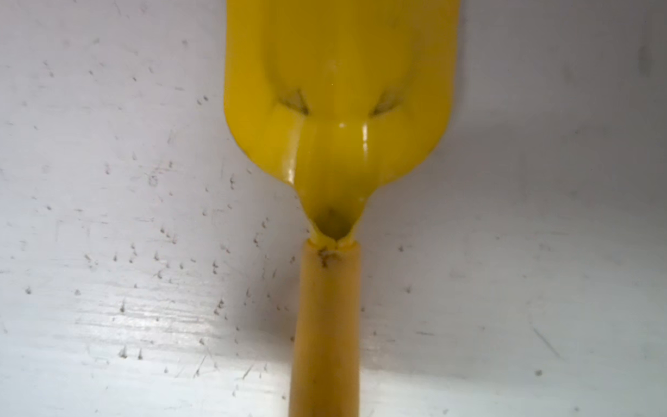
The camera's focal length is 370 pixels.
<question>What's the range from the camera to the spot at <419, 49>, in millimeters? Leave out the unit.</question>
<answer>107</answer>
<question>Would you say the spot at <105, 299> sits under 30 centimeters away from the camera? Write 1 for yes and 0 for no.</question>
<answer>1</answer>
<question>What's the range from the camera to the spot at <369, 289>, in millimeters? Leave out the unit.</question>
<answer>132</answer>
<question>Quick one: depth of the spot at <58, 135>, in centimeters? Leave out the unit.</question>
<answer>11.1</answer>
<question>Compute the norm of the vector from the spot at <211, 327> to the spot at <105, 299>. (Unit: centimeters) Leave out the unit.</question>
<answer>4.0</answer>
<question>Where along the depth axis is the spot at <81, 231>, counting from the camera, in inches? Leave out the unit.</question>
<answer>4.5</answer>
